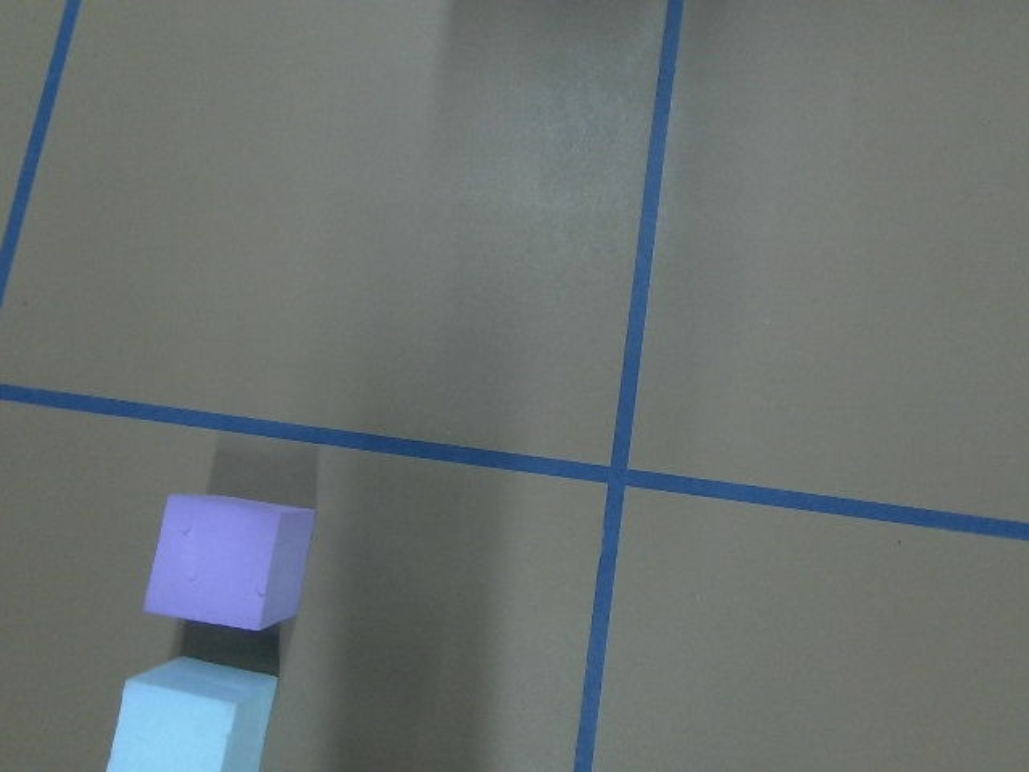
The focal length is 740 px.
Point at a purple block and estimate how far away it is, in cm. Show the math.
Position in the image: (230, 562)
Opposite edges: (155, 549), (305, 574)
Size in pixels = √((305 − 155)² + (574 − 549)²) = 152 px
Actual size ≈ 8.1 cm
Distance from the camera = focal length × actual size ÷ size in pixels = 740 × 8.1 ÷ 152 = 39.4 cm
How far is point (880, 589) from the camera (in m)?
0.421
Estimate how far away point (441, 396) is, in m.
0.447
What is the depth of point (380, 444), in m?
0.444
